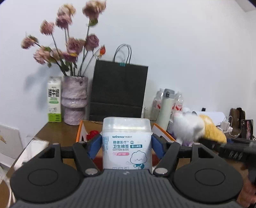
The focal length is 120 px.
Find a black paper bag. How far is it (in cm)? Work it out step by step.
Location: (118, 91)
Edges: (92, 80), (145, 87)
Apparent size = √((145 - 92)² + (87 - 80)²) = 53 px
Actual size ≈ 24.2 cm
Distance from the camera = focal length · actual size / apparent size = 120 · 24.2 / 53 = 54.8 cm
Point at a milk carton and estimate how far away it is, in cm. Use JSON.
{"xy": [54, 99], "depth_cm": 49.8}
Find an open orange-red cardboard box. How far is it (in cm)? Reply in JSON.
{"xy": [81, 129], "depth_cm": 38.8}
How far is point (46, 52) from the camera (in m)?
0.344
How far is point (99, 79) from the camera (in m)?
0.511
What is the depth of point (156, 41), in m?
0.596
